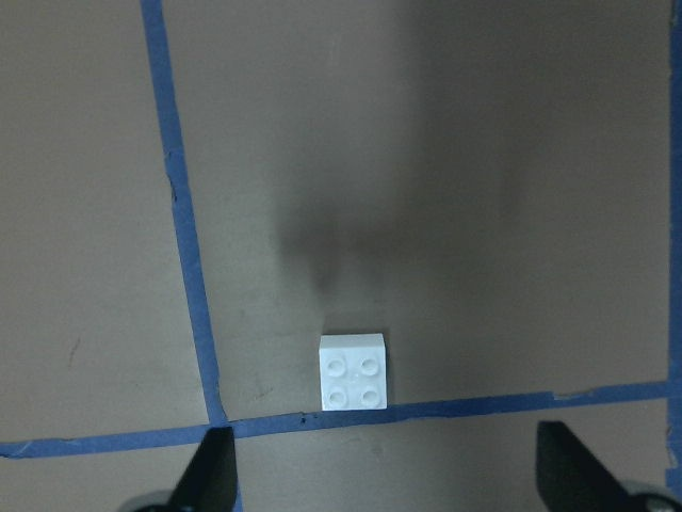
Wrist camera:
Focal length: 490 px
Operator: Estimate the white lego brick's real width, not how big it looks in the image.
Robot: 2.8 cm.
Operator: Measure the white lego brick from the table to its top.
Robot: 1.8 cm.
